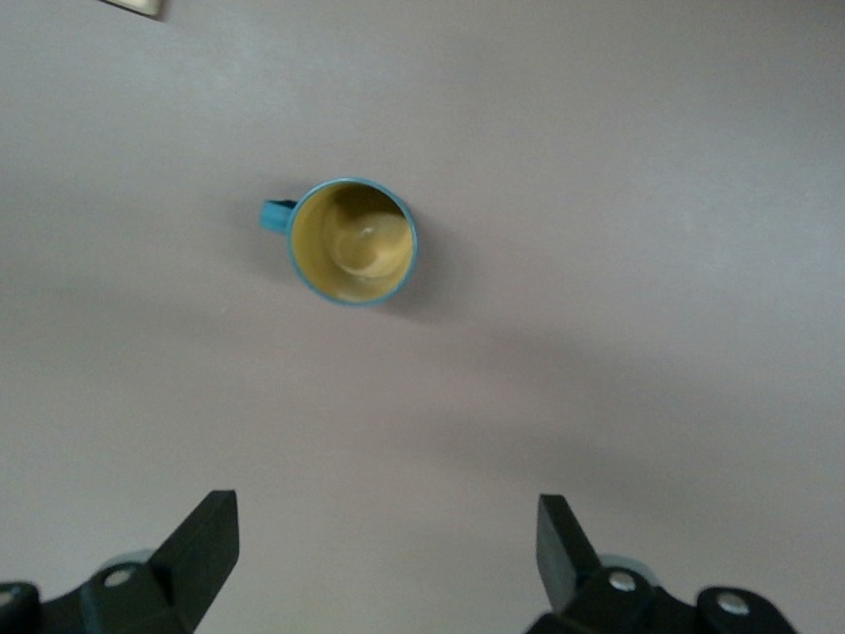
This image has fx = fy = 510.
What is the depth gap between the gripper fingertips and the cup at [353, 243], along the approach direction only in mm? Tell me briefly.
269mm or so.
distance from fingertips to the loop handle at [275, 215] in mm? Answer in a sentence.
I estimate 228mm.
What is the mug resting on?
The mug is resting on a plain, light greyish surface.
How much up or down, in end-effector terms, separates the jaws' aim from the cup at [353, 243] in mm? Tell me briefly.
Roughly 91mm up.
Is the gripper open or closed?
It is open.
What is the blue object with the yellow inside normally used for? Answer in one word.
Drinking
